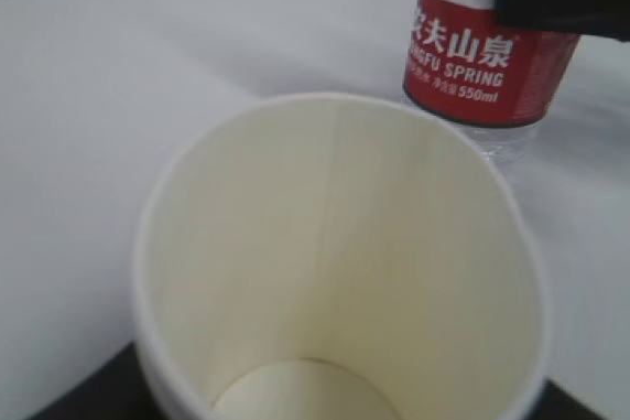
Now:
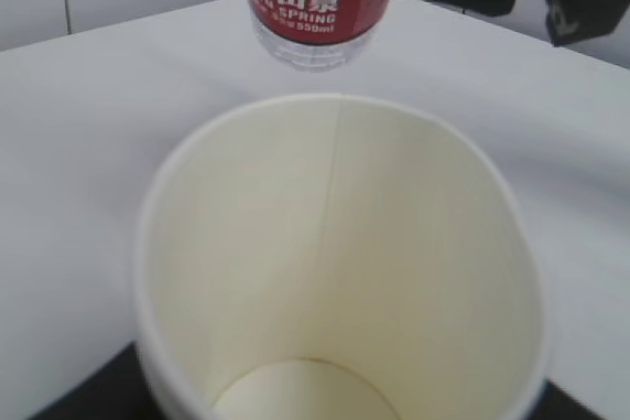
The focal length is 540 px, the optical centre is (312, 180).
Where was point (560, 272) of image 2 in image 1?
out of view
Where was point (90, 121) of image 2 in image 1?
[170, 45]
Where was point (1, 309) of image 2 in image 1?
[105, 186]
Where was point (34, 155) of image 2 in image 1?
[121, 69]
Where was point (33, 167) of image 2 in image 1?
[121, 78]
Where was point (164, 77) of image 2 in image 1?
[235, 13]
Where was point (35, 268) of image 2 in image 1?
[133, 157]
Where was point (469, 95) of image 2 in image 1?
hidden
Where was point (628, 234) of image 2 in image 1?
out of view
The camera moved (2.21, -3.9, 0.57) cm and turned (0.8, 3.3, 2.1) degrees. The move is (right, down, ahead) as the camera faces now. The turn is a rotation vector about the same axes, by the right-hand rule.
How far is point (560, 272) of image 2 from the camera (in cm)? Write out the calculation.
Same point in image 1: out of view, so can't triangulate
Depth by eye ≈ 27.0 cm
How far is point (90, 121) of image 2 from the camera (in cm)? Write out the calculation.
Same point in image 1: (170, 45)
Lens distortion: small
Corrected for the turn = (170, 45) rotated by (-0.8, -3.3, -2.1) degrees = (132, 57)
Disparity in y = 57 - 121 = -64 px
Pixels from centre = 57 - 180 = -123 px
Depth = (focal length × move down - pixels from centre × move ahead) / disparity = (540 × (-3.9) - (-123) × 0.57) / (-64) = (-2106 - (-70.11)) / (-64) = -2035.89 / (-64) = 31.8 cm
